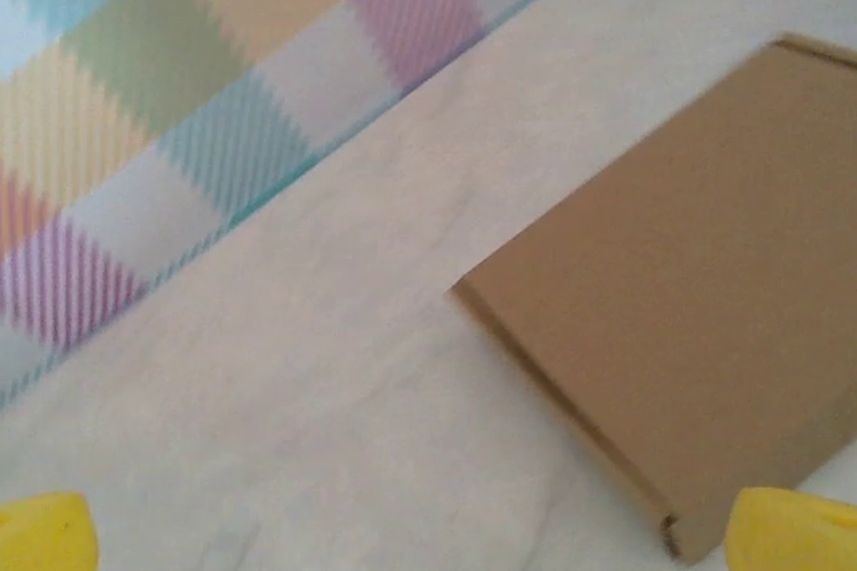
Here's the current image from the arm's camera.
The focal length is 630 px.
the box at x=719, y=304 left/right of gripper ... right
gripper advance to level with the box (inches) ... 5.5
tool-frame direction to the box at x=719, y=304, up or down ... down
